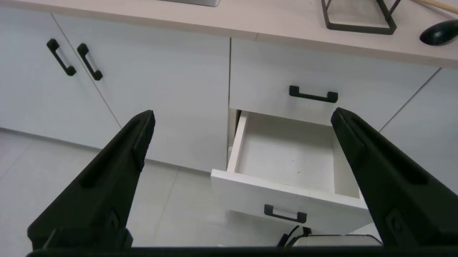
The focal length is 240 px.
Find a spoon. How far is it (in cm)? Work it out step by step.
Location: (440, 32)
Opposite edges: (436, 23), (443, 44)
Span in pixels = √((443 − 436)² + (44 − 23)²) = 22 px
True span ≈ 3.7 cm
Depth = focal length × true span / span in pixels = 240 × 3.7 / 22 = 40.4 cm
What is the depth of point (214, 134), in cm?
71.3
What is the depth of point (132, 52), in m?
0.526
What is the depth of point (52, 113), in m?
0.845
